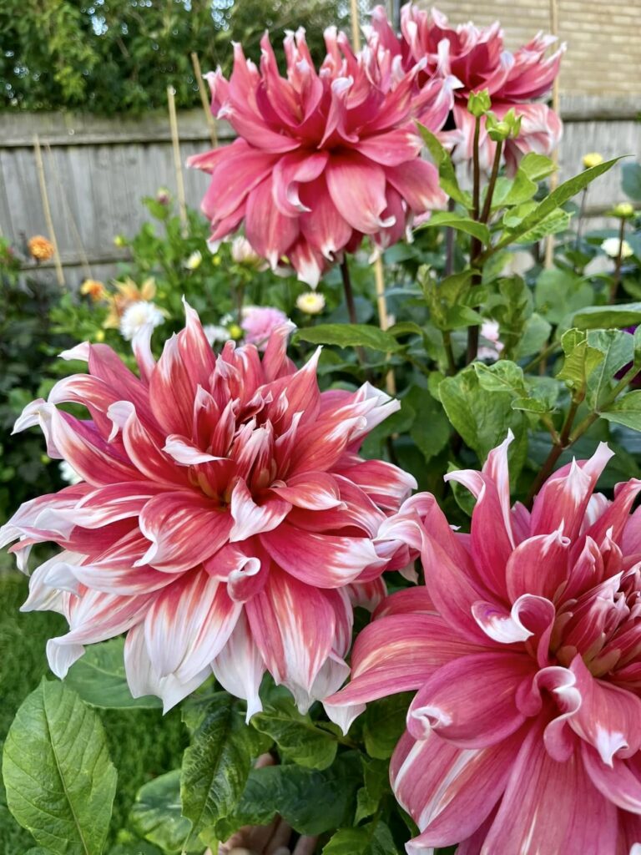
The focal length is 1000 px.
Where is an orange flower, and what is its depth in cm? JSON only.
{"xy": [128, 299], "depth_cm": 141.1}
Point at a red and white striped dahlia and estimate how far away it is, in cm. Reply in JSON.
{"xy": [317, 153], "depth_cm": 75.0}
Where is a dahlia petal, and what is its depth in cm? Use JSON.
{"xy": [399, 656], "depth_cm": 51.7}
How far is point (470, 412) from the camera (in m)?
0.66
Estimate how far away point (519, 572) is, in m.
0.52
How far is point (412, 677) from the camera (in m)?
0.51
